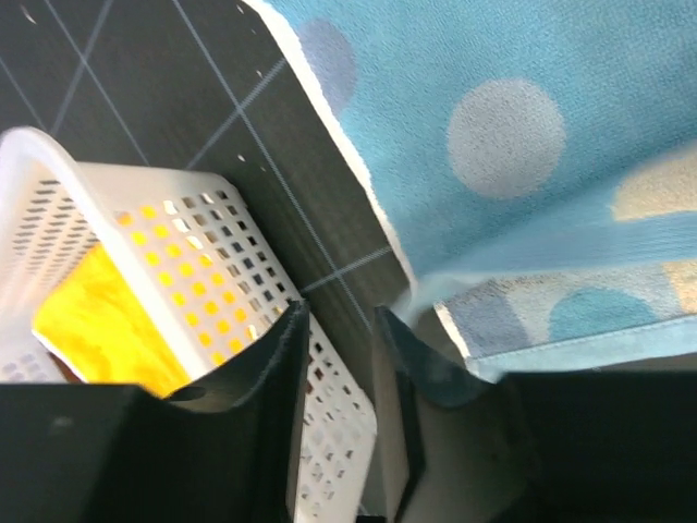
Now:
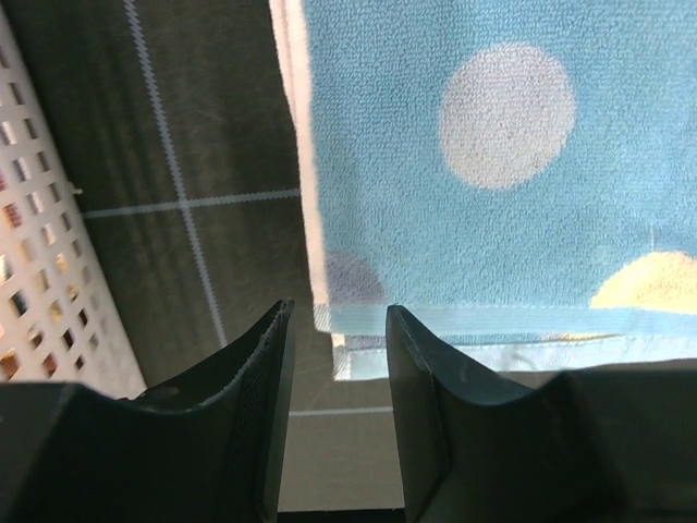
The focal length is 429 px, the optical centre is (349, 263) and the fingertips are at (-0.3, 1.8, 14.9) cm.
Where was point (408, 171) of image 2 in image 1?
[447, 205]
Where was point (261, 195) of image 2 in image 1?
[377, 253]
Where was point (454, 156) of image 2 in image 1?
[474, 183]
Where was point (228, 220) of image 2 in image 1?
[364, 276]
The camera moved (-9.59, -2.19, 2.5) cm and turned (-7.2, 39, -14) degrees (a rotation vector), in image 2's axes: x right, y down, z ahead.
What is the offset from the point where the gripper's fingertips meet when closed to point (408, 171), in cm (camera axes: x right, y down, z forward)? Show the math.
Same point in image 1: (447, 205)
Lens distortion: small
Without the rotation = (447, 205) rotated by (7.2, -39, 14) degrees = (161, 130)
Shift in x = 161 - 408 = -247 px
Pixels from centre = 161 - 349 = -188 px
Depth = (focal length · move right - pixels from centre · move ahead) / shift = (429 · (-9.59) - (-188) · 2.5) / (-247) = (-4114.11 - (-470)) / (-247) = -3644.11 / (-247) = 14.8 cm
Right of the camera = (x - centre x) · depth / focal length = (408 - 349) · 14.8 / 429 = 2.0 cm
Down from the camera = (y - centre y) · depth / focal length = (171 - 263) · 14.8 / 429 = -3.2 cm
Offset = (right, down, depth) - fingertips = (2.0, -3.2, 14.8) - (-0.3, 1.8, 14.9) = (2.3, -5.0, -0.1) cm
Would closing now pinch that exact spot? no
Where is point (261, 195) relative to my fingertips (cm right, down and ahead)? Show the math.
Same point in image 1: (377, 253)
Lens distortion: small
Without the rotation = (377, 253) rotated by (7.2, -39, 14) degrees = (58, 155)
Shift in x = 58 - 261 = -203 px
Pixels from centre = 58 - 349 = -291 px
Depth = (focal length · move right - pixels from centre · move ahead) / shift = (429 · (-9.59) - (-291) · 2.5) / (-203) = (-4114.11 - (-727.5)) / (-203) = -3386.61 / (-203) = 16.7 cm
Right of the camera = (x - centre x) · depth / focal length = (261 - 349) · 16.7 / 429 = -3.4 cm
Down from the camera = (y - centre y) · depth / focal length = (195 - 263) · 16.7 / 429 = -2.6 cm
Offset = (right, down, depth) - fingertips = (-3.4, -2.6, 16.7) - (-0.3, 1.8, 14.9) = (-3.1, -4.4, 1.8) cm
Would closing now pinch that exact spot? no
